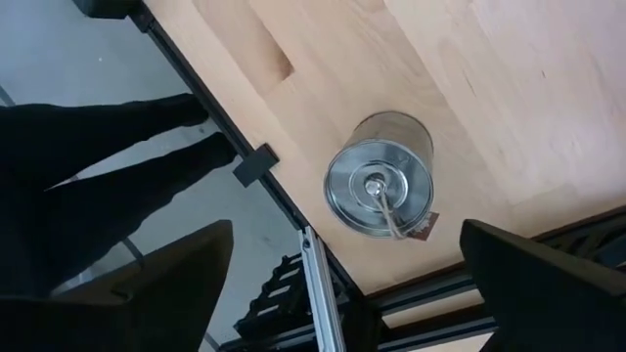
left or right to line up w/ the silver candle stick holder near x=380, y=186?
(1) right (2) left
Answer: (1) right
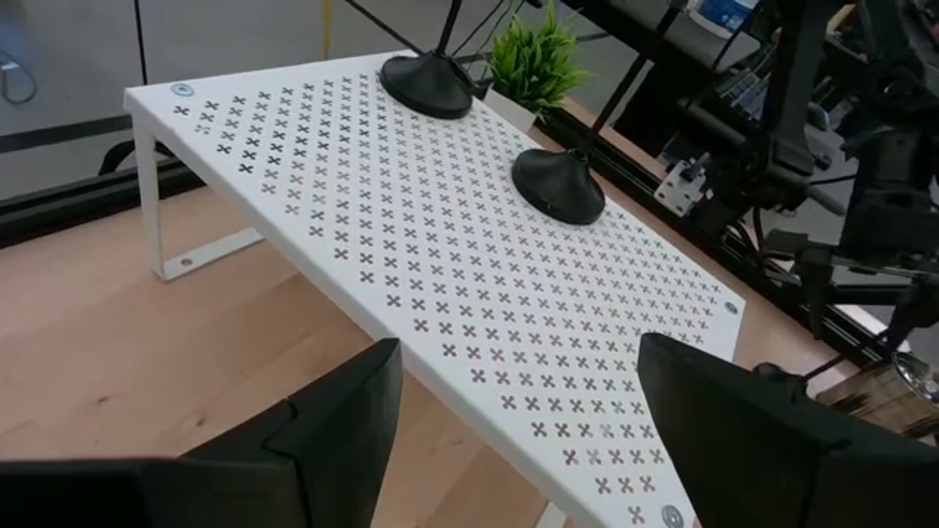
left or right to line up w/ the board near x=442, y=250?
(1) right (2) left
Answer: (2) left
